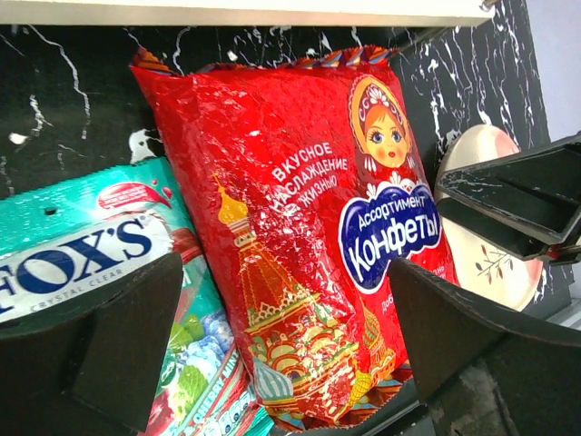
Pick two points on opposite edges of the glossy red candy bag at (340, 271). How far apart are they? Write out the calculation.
Physical span: about 21.7 cm
Endpoints: (263, 69), (388, 398)
Span in the image = sqrt((388 - 263)^2 + (398 - 69)^2) = 352 px
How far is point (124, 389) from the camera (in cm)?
9.5
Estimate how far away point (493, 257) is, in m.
0.376
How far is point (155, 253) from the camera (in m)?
0.180
